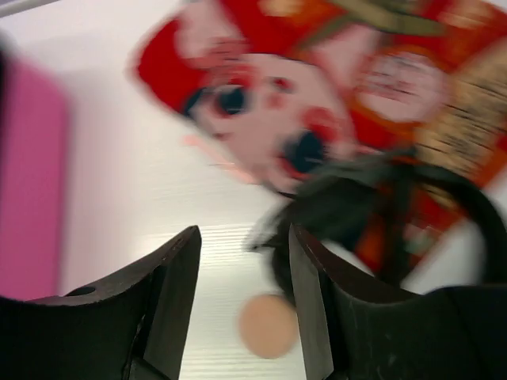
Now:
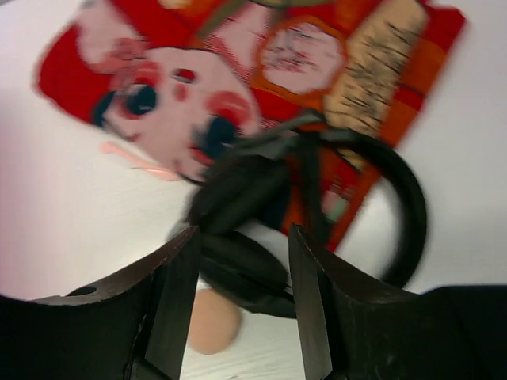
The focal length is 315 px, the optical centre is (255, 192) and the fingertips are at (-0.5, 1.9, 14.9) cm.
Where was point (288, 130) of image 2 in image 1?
[383, 159]
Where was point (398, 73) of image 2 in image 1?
[504, 119]
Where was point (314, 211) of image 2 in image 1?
[394, 242]
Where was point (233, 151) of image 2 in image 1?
[326, 170]
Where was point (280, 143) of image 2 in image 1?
[374, 170]
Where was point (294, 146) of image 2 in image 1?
[386, 176]
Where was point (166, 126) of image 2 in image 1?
[256, 130]
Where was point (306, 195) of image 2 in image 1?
[390, 225]
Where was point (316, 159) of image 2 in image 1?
[406, 192]
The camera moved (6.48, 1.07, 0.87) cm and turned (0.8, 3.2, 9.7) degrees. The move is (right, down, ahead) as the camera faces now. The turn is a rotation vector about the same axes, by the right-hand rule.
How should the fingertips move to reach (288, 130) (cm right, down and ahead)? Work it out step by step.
In image 1: (383, 159)
Lens distortion: small
With the camera's turn undone = (383, 159) rotated by (-0.8, -3.2, -9.7) degrees = (356, 145)
Disparity in x = 356 - 288 = 68 px
Pixels from centre = 356 - 255 = 101 px
Depth = (focal length * move right - pixels from centre * move ahead) / disparity = (315 * 6.48 - 101 * 0.87) / 68 = (2041.2 - 87.87) / 68 = 1953.33 / 68 = 28.7 cm
Right of the camera = (x - centre x) * depth / focal length = (288 - 255) * 28.7 / 315 = 3.0 cm
Down from the camera = (y - centre y) * depth / focal length = (130 - 192) * 28.7 / 315 = -5.6 cm
From the fingertips = (right, down, depth) - fingertips = (3.0, -5.6, 28.7) - (-0.5, 1.9, 14.9) = (3.5, -7.5, 13.8) cm
Between the fingers? no
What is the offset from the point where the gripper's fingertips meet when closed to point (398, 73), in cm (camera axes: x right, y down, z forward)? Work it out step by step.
In image 1: (504, 119)
Lens distortion: small
With the camera's turn undone = (504, 119) rotated by (-0.8, -3.2, -9.7) degrees = (461, 89)
Disparity in x = 461 - 398 = 63 px
Pixels from centre = 461 - 255 = 206 px
Depth = (focal length * move right - pixels from centre * move ahead) / disparity = (315 * 6.48 - 206 * 0.87) / 63 = (2041.2 - 179.22) / 63 = 1861.98 / 63 = 29.6 cm
Right of the camera ~ 13.6 cm
Down from the camera ~ -11.3 cm
From the fingertips = (right, down, depth) - fingertips = (13.6, -11.3, 29.6) - (-0.5, 1.9, 14.9) = (14.1, -13.2, 14.7) cm
Between the fingers? no
